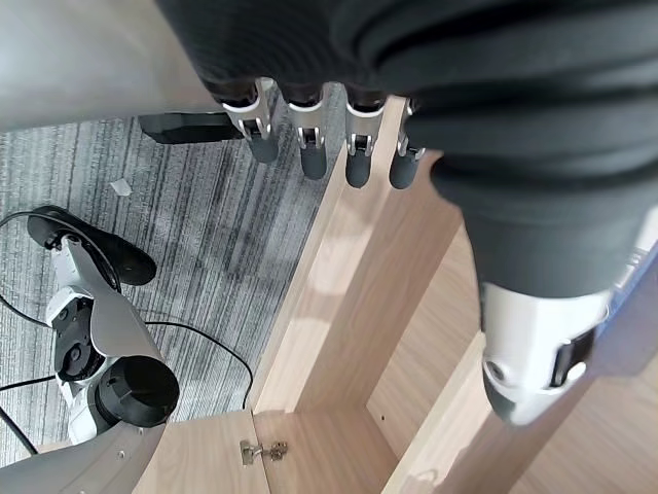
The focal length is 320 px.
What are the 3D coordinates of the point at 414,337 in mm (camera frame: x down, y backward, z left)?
(182, -824, -199)

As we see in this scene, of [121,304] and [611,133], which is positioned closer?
[611,133]

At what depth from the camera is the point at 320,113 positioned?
0.14m

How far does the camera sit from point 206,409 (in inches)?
30.73

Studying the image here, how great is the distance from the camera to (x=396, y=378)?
33.63 inches

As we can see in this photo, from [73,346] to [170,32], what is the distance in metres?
0.35

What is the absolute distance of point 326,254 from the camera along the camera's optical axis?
0.66 metres

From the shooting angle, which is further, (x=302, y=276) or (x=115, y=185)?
(x=302, y=276)

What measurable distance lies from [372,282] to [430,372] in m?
0.26

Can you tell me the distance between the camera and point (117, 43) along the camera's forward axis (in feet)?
0.48

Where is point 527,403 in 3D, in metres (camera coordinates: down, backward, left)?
(0.030, -0.071, -0.042)

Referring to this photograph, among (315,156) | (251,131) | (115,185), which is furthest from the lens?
(115,185)

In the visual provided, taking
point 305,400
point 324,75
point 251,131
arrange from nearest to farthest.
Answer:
point 324,75
point 251,131
point 305,400

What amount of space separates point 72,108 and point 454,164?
0.19 metres

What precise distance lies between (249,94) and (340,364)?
0.76 m

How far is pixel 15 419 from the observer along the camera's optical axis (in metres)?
0.62

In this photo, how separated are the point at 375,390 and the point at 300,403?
8.78 inches

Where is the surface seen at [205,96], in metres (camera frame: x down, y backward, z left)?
(-0.100, -0.192, 0.077)

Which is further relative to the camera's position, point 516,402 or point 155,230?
point 155,230

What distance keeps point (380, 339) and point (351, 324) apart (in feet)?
0.37

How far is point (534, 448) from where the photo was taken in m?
0.54

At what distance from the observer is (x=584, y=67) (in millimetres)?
38

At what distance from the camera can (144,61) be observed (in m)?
0.15
